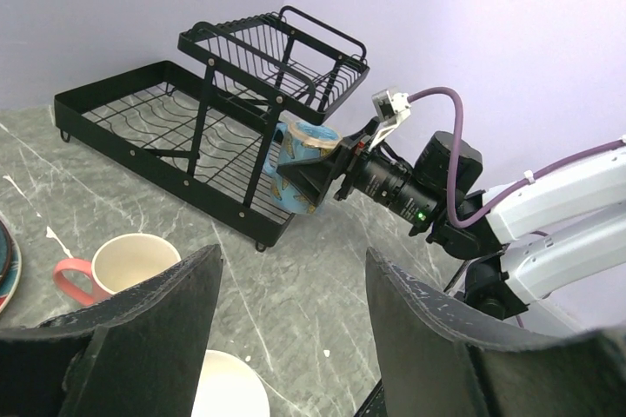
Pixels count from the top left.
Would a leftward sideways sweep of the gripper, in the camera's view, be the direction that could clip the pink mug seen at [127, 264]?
yes

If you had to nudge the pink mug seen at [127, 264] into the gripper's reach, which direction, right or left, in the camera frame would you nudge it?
right

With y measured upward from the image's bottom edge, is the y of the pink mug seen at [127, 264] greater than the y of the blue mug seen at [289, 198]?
no

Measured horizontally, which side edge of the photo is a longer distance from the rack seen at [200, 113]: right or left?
right

